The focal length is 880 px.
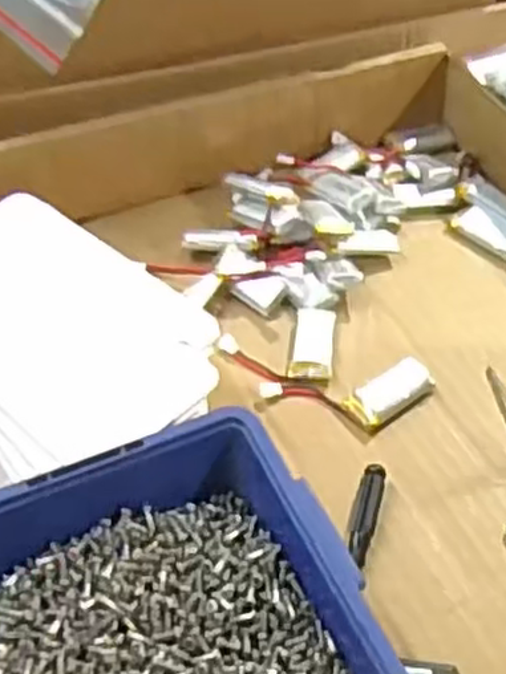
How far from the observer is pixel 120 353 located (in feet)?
1.225

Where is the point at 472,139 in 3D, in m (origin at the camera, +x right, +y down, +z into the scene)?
(0.134, -0.120, 0.533)

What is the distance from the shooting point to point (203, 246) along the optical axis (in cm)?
47.0

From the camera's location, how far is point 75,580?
0.300 metres

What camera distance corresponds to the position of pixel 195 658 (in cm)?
28.6

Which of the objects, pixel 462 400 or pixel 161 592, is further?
pixel 462 400

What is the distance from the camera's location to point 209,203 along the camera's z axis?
1.681 ft

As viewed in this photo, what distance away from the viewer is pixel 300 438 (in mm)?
387

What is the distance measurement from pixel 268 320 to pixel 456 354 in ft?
0.311

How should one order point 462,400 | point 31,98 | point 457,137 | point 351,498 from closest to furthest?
point 351,498 < point 462,400 < point 31,98 < point 457,137

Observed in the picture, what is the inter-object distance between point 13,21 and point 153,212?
0.457 ft

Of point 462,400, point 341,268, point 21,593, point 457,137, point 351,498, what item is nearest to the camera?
point 21,593

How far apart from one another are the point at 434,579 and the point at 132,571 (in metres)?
0.118

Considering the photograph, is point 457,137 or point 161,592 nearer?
point 161,592

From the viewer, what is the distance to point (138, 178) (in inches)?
19.73

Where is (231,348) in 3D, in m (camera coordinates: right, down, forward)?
(-0.010, 0.006, 0.425)

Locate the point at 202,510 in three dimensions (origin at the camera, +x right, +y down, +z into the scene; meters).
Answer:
(-0.018, 0.063, 0.316)

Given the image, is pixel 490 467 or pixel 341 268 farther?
pixel 341 268

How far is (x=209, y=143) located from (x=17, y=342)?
18.0 cm

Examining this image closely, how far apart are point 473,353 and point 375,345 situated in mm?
48

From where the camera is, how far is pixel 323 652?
0.274 m

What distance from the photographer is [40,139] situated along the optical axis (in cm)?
46.9

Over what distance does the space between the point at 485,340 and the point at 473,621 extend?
152 millimetres
